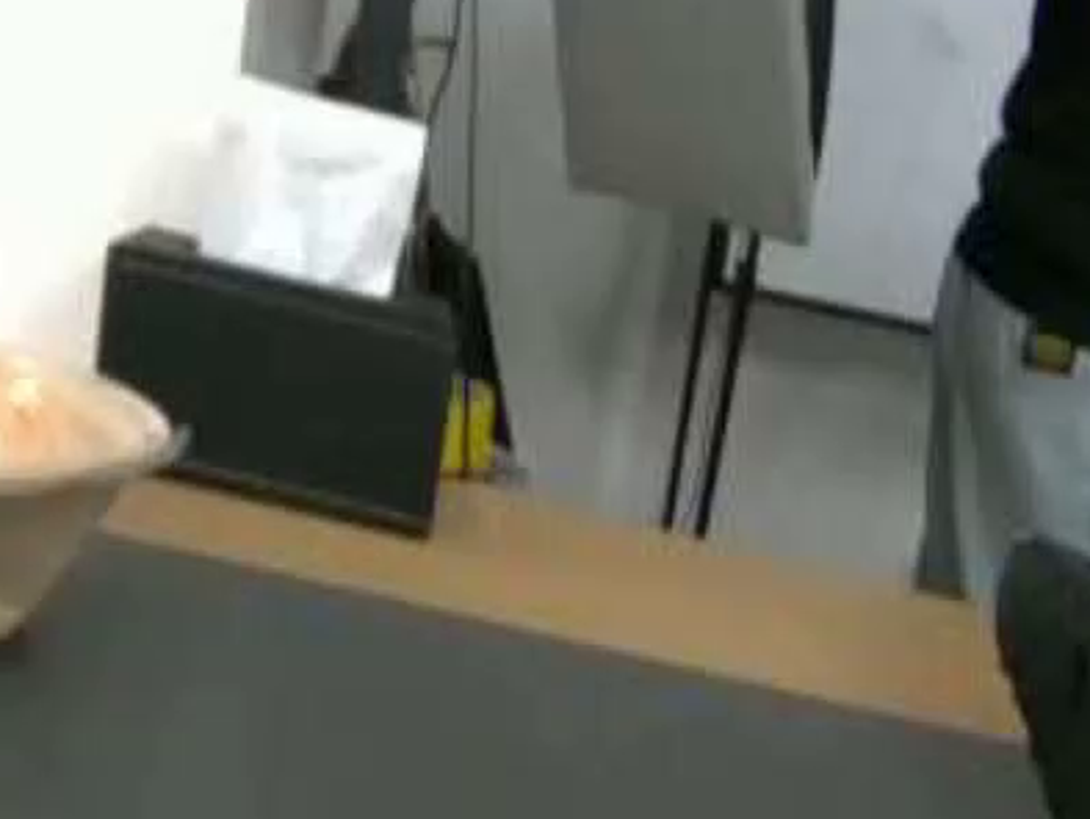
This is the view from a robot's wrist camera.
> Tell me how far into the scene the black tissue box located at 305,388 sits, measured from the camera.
74.1 cm
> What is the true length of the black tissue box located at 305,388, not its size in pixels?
19.3 cm
